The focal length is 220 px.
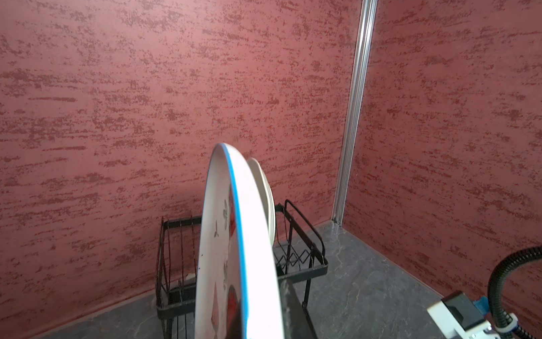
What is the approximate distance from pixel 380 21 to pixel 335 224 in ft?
2.287

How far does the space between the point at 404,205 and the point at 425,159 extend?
0.162 meters

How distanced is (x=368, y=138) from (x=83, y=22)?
83.4cm

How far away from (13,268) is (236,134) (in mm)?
533

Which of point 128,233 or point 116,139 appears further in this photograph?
point 128,233

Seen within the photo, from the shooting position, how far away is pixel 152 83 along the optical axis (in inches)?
18.73

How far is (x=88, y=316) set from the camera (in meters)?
0.537

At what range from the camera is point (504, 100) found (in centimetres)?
53.2

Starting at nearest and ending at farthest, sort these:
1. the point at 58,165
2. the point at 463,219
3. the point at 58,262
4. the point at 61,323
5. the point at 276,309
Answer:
the point at 276,309, the point at 58,165, the point at 58,262, the point at 61,323, the point at 463,219

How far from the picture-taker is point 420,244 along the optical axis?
2.430 ft

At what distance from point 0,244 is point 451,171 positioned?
1051 millimetres

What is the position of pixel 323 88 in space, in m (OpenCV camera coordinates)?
(0.175, -0.253, 0.753)

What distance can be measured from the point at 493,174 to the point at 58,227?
1006 mm

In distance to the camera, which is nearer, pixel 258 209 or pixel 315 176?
pixel 258 209

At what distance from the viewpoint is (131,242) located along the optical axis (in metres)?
0.561

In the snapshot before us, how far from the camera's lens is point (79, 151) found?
44.6 centimetres

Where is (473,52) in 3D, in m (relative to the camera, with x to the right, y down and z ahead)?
(0.501, -0.271, 0.563)

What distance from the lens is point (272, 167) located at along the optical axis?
732mm

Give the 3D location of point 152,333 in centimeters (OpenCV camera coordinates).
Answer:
(-26.8, 34.5, 51.1)

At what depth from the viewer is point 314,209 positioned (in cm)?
92.2

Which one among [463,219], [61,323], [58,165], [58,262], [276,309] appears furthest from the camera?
[463,219]

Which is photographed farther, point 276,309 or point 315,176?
point 315,176

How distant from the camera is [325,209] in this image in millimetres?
963
